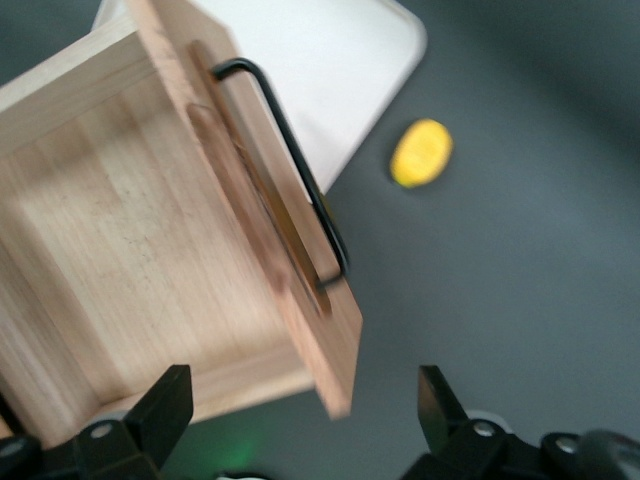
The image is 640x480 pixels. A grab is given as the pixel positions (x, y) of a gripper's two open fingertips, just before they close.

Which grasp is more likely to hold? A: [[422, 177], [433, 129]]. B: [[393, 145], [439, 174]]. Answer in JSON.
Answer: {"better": "B", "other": "too_narrow"}

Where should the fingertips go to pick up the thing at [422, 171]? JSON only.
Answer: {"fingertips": [[395, 140], [444, 167]]}

